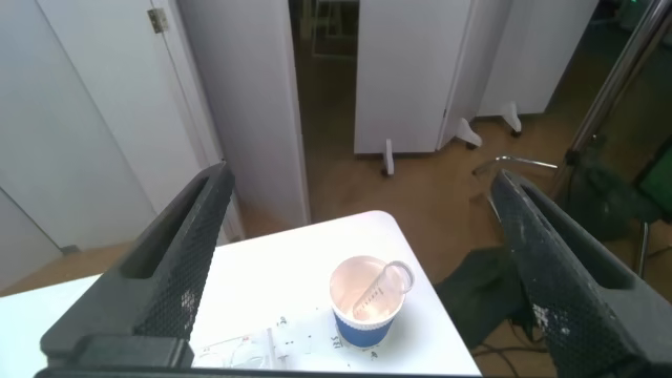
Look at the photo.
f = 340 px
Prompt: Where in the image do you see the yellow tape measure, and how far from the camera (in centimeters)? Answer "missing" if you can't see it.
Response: missing

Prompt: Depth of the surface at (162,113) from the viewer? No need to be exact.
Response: 83 cm

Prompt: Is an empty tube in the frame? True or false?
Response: true

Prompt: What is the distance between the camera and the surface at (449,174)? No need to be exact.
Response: 155 cm

